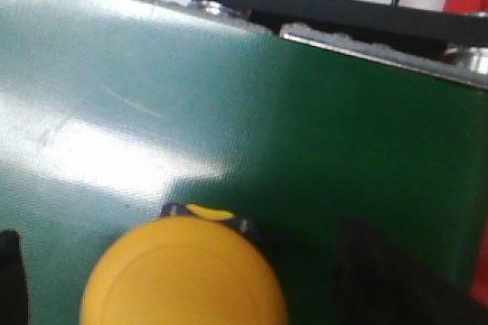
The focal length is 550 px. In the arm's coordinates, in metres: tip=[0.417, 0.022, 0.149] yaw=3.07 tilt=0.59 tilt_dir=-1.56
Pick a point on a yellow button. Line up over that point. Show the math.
Yellow button: at (183, 315)
Spot straight below the gripper: (187, 268)
Gap right in the picture ≈ -0.001 m
Gap up in the picture ≈ -0.008 m
Picture right, in the arm's axes = (cos(yaw), sin(yaw)) = (cos(3.07), sin(3.07)) = (-0.997, 0.072)
Picture up, in the arm's axes = (-sin(yaw), cos(yaw)) = (-0.072, -0.997)
Move = gap right × picture right + gap up × picture up = -0.001 × (-0.997, 0.072) + (-0.008) × (-0.072, -0.997) = (0.002, 0.008) m
Target = tip + move = (0.417, 0.022) + (0.002, 0.008) = (0.419, 0.030) m
Length of the move = √(0.002² + 0.008²) = 0.008 m
Lined up already (within 0.02 m)? 0.008 < 0.02, so yes
